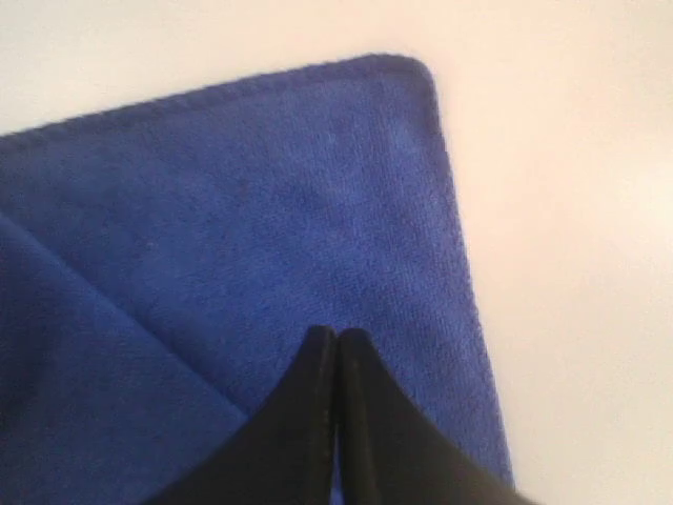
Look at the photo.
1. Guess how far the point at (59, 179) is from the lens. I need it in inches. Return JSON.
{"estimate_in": 6}
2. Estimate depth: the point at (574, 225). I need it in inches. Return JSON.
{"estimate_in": 6}
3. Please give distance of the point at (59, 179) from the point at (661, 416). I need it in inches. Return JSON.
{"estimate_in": 8}
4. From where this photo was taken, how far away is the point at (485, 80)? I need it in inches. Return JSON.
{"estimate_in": 6}
